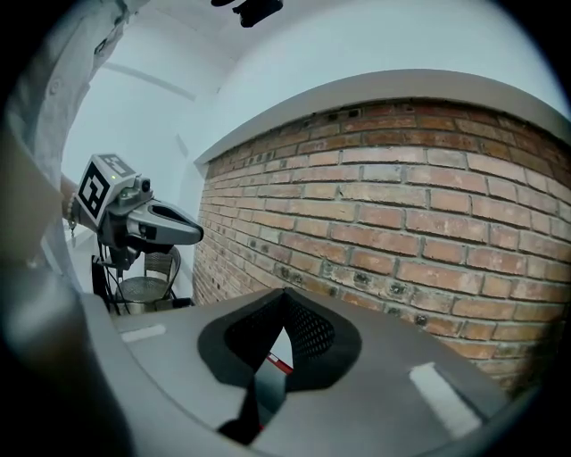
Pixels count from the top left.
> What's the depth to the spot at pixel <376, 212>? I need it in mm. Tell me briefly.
Approximately 311 mm.
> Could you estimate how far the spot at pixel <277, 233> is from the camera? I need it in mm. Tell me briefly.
Roughly 508 mm from the viewpoint.
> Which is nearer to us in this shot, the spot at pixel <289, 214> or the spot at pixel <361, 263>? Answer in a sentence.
The spot at pixel <361, 263> is nearer the lens.
